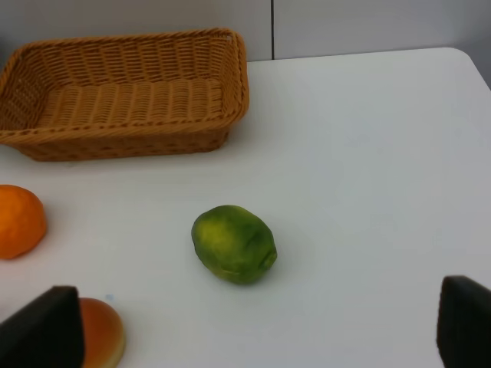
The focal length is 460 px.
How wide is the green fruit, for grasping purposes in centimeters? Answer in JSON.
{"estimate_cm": 7.8}
